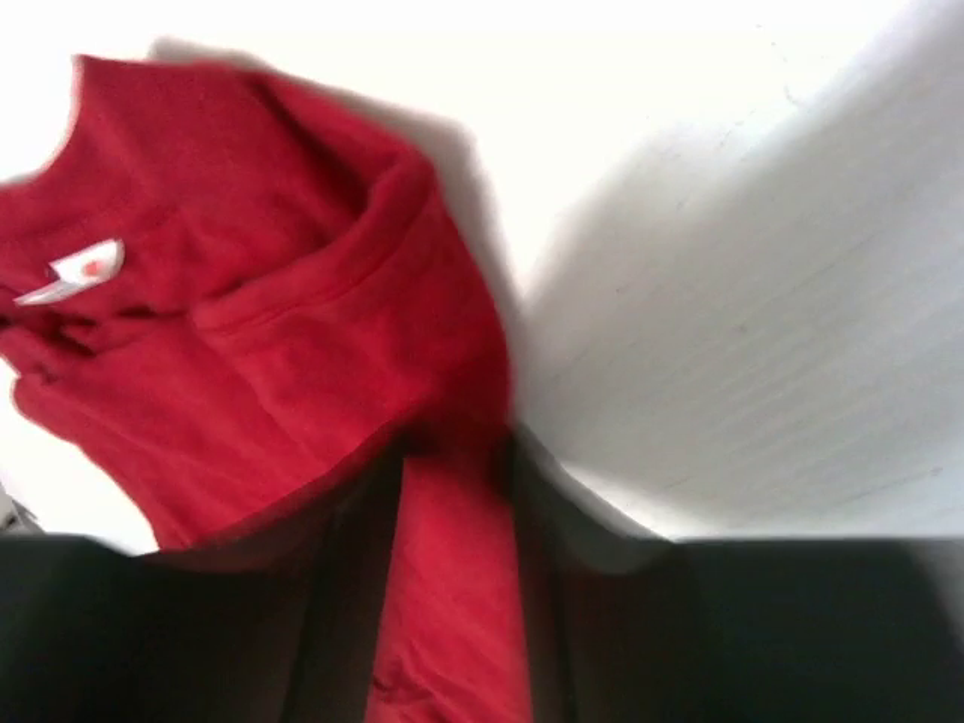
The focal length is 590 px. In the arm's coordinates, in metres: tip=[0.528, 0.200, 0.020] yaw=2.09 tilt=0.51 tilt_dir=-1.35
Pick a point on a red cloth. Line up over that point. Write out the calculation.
Red cloth: pixel (295, 317)
Where the gripper would land: (457, 436)
Error right in the image ≈ -0.035 m
Error up in the image ≈ 0.031 m
Image right, in the arm's axes = (cos(yaw), sin(yaw)) = (cos(2.09), sin(2.09)) = (-0.496, 0.868)
Image up, in the arm's axes = (-sin(yaw), cos(yaw)) = (-0.868, -0.496)
Move = error right * image right + error up * image up = -0.035 * (-0.496, 0.868) + 0.031 * (-0.868, -0.496) = (-0.010, -0.046) m
New position = tip + move = (0.528, 0.200) + (-0.010, -0.046) = (0.518, 0.154) m
Length of the move = sqrt((-0.010)^2 + (-0.046)^2) = 0.047 m
Already lined up (within 0.02 m)? 0.047 >= 0.02, so no
